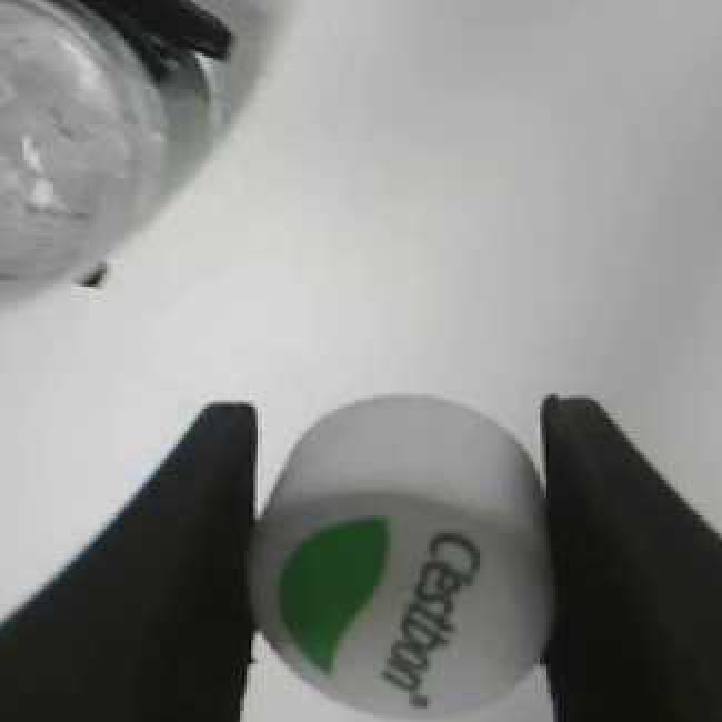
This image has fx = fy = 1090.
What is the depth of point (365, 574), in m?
0.104
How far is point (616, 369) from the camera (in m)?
0.299
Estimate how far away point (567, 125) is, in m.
0.281
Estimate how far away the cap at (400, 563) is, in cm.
10.8
